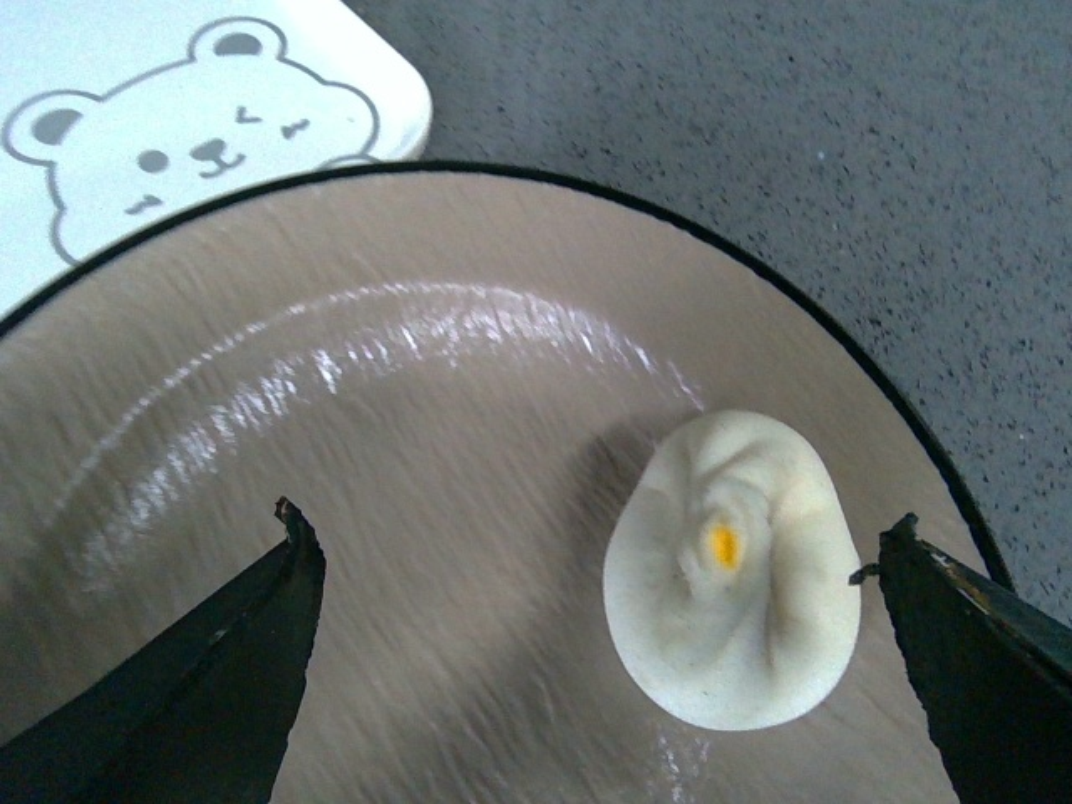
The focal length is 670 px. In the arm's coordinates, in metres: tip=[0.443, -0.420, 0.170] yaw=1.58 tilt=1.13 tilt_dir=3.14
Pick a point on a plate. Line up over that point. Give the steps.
Plate: pixel (419, 436)
Spot straight below the gripper: (566, 642)
Offset right in the picture ≈ -0.035 m
Offset up in the picture ≈ 0.045 m
Picture right, in the arm's axes = (cos(yaw), sin(yaw)) = (cos(1.58), sin(1.58)) = (-0.009, 1.000)
Picture up, in the arm's axes = (-sin(yaw), cos(yaw)) = (-1.000, -0.009)
Move = offset right × picture right + offset up × picture up = -0.035 × (-0.009, 1.000) + 0.045 × (-1.000, -0.009) = (-0.045, -0.035) m
New position = tip + move = (0.443, -0.420) + (-0.045, -0.035) = (0.398, -0.455) m
Distance to move = √((-0.045)² + (-0.035)²) = 0.057 m
Lined up before the move (within 0.02 m)? 0.057 ≥ 0.02, so no
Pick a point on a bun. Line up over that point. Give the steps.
Bun: pixel (731, 570)
Spot straight below the gripper: (566, 642)
Offset right in the picture ≈ 0.028 m
Offset up in the picture ≈ 0.005 m
Picture right, in the arm's axes = (cos(yaw), sin(yaw)) = (cos(1.58), sin(1.58)) = (-0.009, 1.000)
Picture up, in the arm's axes = (-sin(yaw), cos(yaw)) = (-1.000, -0.009)
Move = offset right × picture right + offset up × picture up = 0.028 × (-0.009, 1.000) + 0.005 × (-1.000, -0.009) = (-0.005, 0.028) m
New position = tip + move = (0.443, -0.420) + (-0.005, 0.028) = (0.438, -0.392) m
Distance to move = √((-0.005)² + 0.028²) = 0.028 m
Lined up before the move (within 0.02 m)? 0.028 ≥ 0.02, so no
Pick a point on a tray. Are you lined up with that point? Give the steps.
Tray: pixel (170, 151)
Spot straight below the gripper: (566, 642)
Offset right in the picture ≈ -0.133 m
Offset up in the picture ≈ 0.162 m
Picture right, in the arm's axes = (cos(yaw), sin(yaw)) = (cos(1.58), sin(1.58)) = (-0.009, 1.000)
Picture up, in the arm's axes = (-sin(yaw), cos(yaw)) = (-1.000, -0.009)
Move = offset right × picture right + offset up × picture up = -0.133 × (-0.009, 1.000) + 0.162 × (-1.000, -0.009) = (-0.161, -0.134) m
New position = tip + move = (0.443, -0.420) + (-0.161, -0.134) = (0.282, -0.554) m
Distance to move = √((-0.161)² + (-0.134)²) = 0.209 m
Lined up (within 0.02 m)? 0.209 ≥ 0.02, so no
